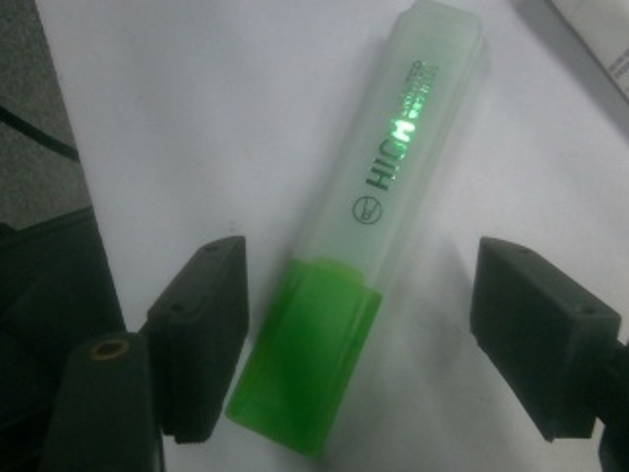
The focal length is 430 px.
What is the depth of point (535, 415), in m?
0.072
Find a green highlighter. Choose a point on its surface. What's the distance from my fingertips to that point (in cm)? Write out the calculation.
Where the fingertips would meet: at (355, 261), depth ~ 11.2 cm
Green highlighter: at (289, 392), depth ~ 9.6 cm
Forward = object depth - fingertip depth = 9.6 - 11.2 = -1.6 cm
Right of the fingertips ~ -1.6 cm
Down from the fingertips ~ 2.9 cm
Straight-line distance = sqrt(forward**2 + right**2 + down**2) = sqrt((-1.6)**2 + (-1.6)**2 + 2.9**2) = 3.7 cm
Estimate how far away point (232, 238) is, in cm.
9.0
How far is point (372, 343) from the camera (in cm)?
10.8
